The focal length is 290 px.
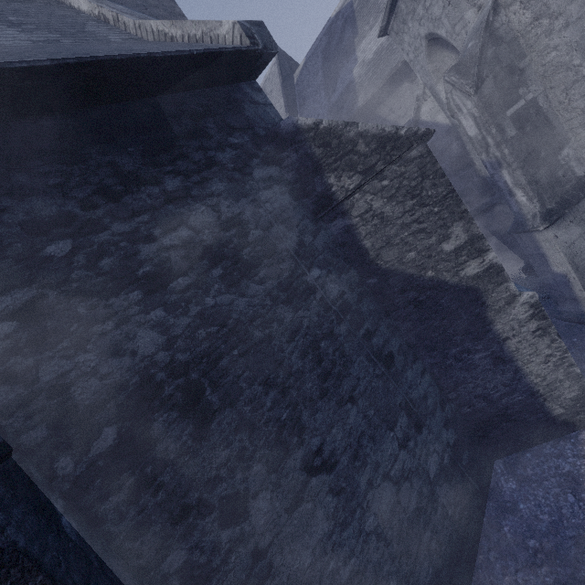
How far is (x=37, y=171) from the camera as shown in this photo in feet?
7.77

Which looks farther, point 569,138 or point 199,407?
point 569,138

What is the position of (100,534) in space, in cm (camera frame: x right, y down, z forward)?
(-129, 162, 196)

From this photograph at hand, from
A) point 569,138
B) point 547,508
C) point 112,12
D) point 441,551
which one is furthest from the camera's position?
point 569,138

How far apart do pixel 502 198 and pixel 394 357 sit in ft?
20.6

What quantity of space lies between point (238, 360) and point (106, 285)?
1308 mm

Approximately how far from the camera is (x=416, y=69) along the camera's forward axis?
7309 millimetres

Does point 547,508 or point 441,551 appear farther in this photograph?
point 547,508

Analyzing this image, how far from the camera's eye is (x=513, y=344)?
4.14m

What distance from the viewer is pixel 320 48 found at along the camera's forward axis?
45.6 feet

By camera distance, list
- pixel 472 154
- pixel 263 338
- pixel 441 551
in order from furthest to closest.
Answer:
pixel 472 154 → pixel 441 551 → pixel 263 338

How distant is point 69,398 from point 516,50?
25.1ft

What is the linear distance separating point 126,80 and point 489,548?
685 cm

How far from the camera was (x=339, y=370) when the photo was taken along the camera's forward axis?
11.5 ft

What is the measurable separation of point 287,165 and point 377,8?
1171 centimetres

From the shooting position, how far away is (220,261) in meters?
3.05

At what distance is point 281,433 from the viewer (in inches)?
113

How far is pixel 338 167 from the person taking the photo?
150 inches

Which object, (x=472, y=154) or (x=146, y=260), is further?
(x=472, y=154)

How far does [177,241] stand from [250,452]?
209 centimetres

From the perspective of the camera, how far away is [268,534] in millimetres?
2541

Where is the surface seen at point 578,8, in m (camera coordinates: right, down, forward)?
(4.30, -4.27, 4.40)

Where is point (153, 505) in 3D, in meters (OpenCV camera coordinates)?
(-1.03, 1.57, 2.16)
